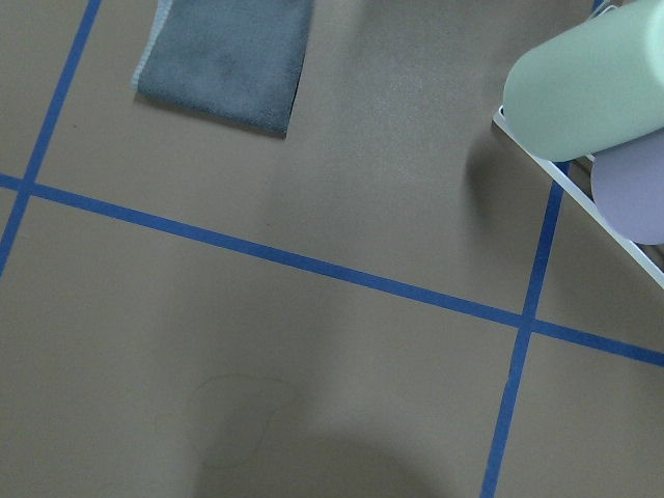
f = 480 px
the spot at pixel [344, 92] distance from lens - 0.379 metres
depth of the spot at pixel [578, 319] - 0.358 metres
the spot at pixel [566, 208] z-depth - 0.367 metres
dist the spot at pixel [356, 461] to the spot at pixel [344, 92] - 0.279 metres
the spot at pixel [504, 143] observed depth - 0.373 metres
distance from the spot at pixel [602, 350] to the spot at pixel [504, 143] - 0.171 metres
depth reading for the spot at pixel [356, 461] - 0.348 metres
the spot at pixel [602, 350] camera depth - 0.356 metres
